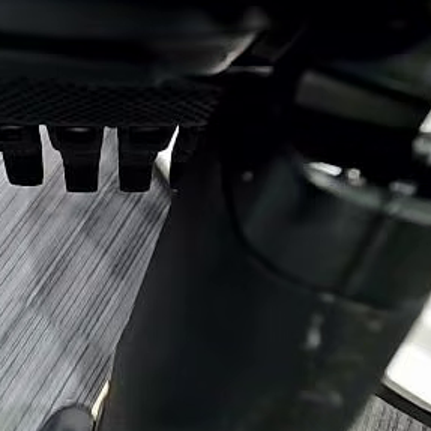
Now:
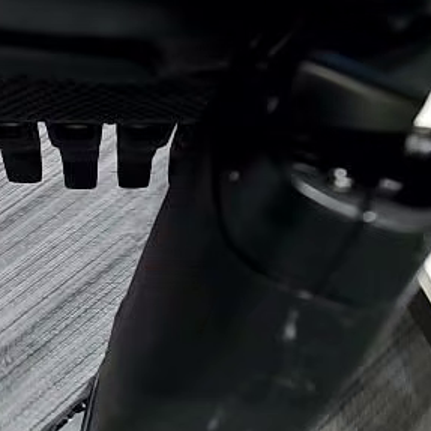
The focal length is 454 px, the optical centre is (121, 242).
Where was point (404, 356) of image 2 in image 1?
hidden
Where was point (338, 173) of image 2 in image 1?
on the gripper
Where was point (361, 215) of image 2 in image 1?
on the gripper
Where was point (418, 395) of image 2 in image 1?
hidden
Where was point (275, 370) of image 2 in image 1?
on the gripper
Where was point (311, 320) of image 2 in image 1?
on the gripper
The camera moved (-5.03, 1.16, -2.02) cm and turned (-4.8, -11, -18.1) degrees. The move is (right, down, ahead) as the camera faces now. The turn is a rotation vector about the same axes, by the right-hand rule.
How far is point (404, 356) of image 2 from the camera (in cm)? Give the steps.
Same point in image 1: hidden, so can't triangulate
Depth ≈ 65.1 cm
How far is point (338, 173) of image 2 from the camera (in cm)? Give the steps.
Same point in image 1: it moves with the camera, so can't triangulate
Depth ≈ 4.8 cm
